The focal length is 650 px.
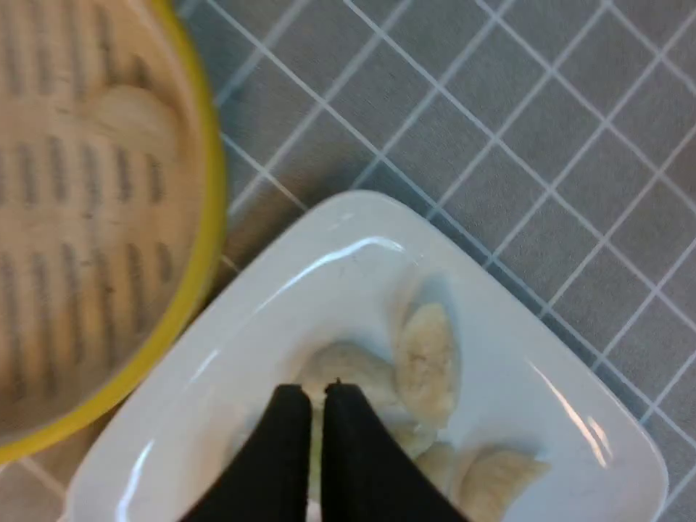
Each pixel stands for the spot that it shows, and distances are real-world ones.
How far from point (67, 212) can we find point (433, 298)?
0.175 m

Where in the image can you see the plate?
(273, 304)

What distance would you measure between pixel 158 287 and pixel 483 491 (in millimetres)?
189

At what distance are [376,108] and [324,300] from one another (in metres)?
0.104

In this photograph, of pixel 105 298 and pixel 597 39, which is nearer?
pixel 105 298

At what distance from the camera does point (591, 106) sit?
0.364m

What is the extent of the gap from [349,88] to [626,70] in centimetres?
15.3

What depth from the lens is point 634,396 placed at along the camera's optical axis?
36.1 centimetres

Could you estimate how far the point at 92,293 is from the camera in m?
0.271

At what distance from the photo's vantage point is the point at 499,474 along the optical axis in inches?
13.08

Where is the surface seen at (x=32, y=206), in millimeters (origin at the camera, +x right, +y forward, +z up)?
(-133, 269, 23)

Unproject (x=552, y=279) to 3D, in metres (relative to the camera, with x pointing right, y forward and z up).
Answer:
(0.108, 0.356, -0.010)

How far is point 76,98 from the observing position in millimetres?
267

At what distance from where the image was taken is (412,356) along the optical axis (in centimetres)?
32.0

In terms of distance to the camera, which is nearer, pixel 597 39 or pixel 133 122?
pixel 133 122

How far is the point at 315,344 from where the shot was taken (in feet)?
1.062

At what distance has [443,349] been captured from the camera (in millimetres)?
320
